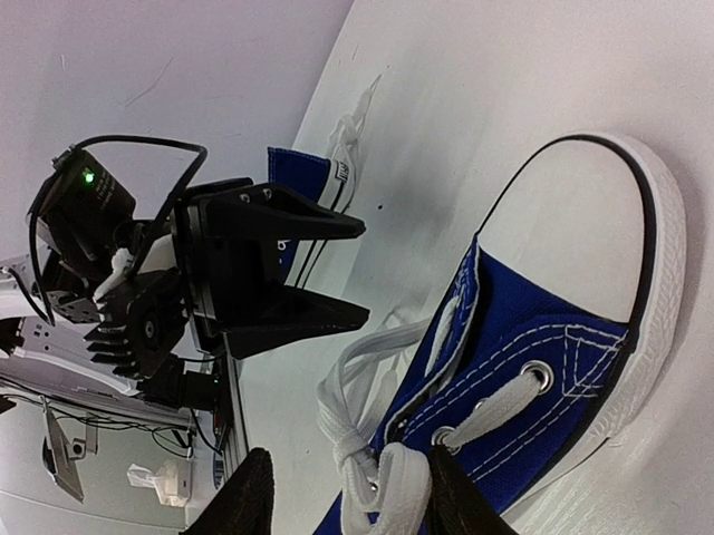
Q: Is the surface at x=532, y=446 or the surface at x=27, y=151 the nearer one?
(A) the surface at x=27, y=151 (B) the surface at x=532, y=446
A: (B)
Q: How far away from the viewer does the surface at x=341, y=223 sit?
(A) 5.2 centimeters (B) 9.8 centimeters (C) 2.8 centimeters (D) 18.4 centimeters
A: (D)
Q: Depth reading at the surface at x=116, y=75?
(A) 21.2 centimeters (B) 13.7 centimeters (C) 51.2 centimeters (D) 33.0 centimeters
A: (C)
